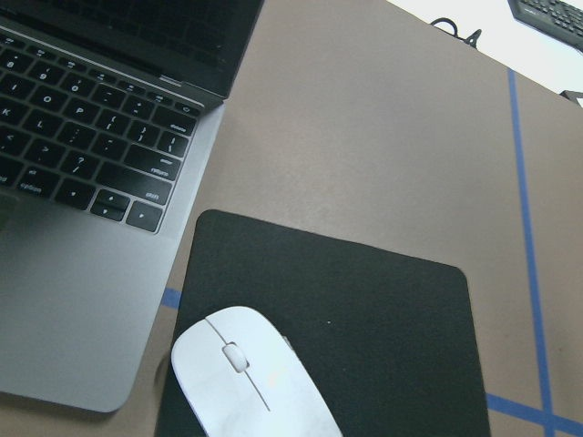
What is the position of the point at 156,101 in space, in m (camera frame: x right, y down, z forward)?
(-0.091, -0.080, 0.284)

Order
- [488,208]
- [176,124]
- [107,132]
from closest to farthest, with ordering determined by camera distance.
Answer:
[107,132] → [176,124] → [488,208]

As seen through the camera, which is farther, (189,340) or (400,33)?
(400,33)

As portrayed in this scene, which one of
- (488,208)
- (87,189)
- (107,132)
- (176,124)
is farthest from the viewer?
(488,208)

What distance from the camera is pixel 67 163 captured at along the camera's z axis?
9.42 inches

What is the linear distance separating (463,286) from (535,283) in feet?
0.263

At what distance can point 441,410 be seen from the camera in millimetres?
265

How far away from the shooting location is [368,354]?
0.866ft

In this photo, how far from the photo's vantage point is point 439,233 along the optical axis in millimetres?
337

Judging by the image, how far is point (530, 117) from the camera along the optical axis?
47.3 centimetres

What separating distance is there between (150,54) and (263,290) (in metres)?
0.171

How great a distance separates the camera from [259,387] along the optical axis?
20.7 centimetres

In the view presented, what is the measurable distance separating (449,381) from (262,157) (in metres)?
0.197

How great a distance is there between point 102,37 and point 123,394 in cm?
21.9

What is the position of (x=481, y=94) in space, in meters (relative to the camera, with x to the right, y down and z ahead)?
(0.206, -0.137, 0.457)

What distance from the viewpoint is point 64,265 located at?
215mm

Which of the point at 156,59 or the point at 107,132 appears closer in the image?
the point at 107,132

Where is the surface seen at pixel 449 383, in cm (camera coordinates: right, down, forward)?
(10.3, 10.7, 27.6)

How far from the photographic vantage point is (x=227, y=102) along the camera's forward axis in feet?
1.040

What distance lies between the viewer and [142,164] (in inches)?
10.13

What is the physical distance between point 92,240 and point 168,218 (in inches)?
1.69

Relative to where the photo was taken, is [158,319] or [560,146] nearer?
[158,319]

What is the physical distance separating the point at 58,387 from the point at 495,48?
31.91 inches
